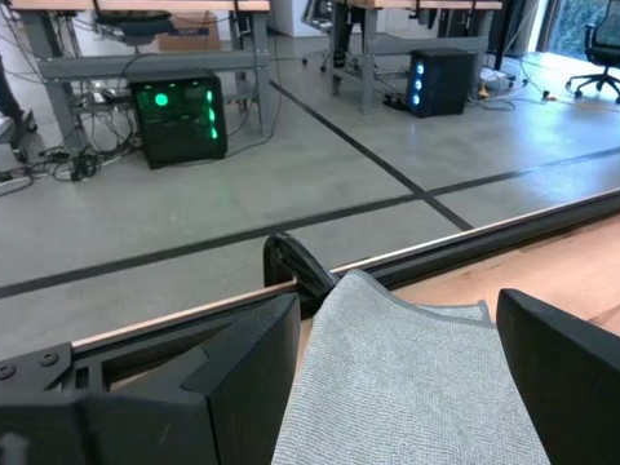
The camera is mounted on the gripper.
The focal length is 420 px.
Straight-line distance, gripper fingertips to the grey folded cloth at (393, 376) (centimetres)? Approx. 15.5 cm
